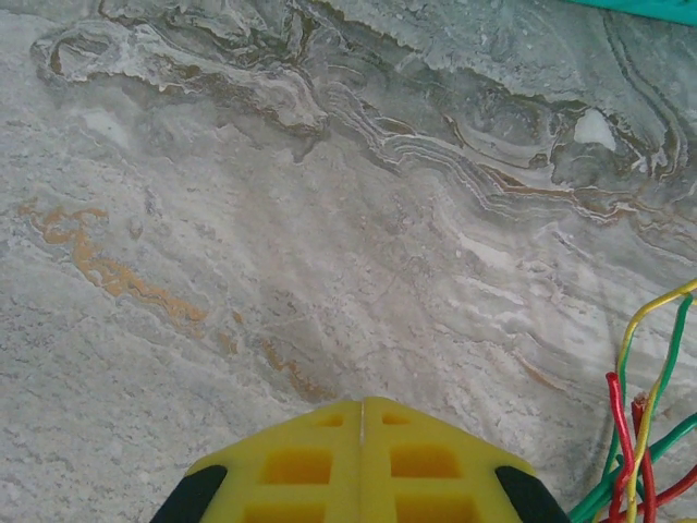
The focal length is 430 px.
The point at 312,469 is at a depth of 7 centimetres.
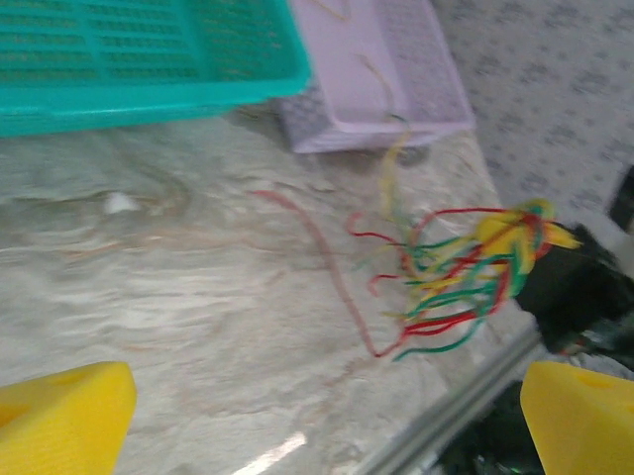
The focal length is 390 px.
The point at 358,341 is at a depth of 41 centimetres.
